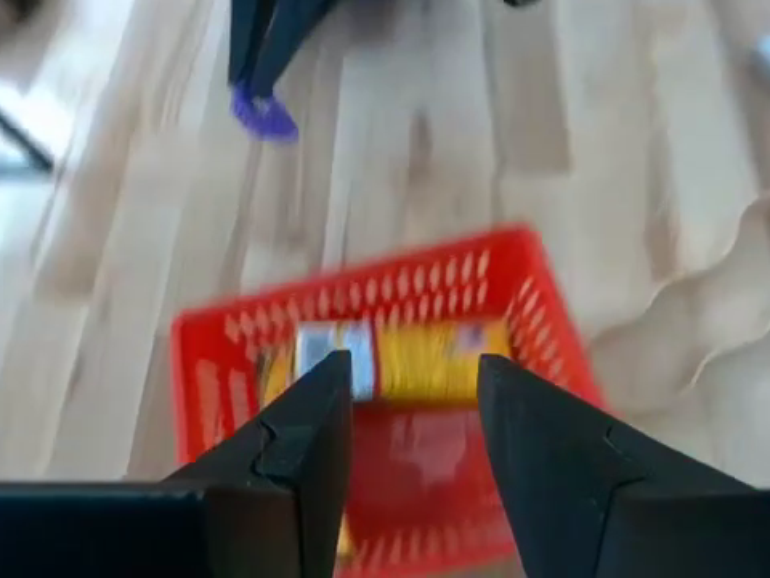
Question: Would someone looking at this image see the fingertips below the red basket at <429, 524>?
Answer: No

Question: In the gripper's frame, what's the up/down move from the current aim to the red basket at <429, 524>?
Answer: 11.1 cm down

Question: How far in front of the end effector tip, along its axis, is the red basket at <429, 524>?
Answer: 7.5 cm

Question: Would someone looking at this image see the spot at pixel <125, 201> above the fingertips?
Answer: Yes

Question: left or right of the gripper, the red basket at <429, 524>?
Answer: Right

